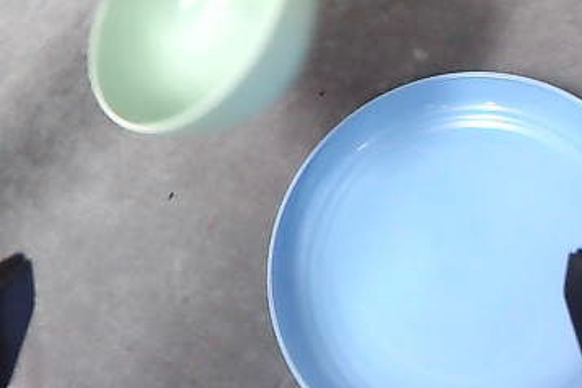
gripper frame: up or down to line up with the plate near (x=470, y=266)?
down
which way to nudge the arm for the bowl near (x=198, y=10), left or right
left
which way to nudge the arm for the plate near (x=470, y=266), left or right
right
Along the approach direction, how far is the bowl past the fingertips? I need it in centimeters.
31.8
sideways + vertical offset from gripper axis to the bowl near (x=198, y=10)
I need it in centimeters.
left: 6.0 / down: 3.6
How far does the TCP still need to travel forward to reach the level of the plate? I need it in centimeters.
21.2
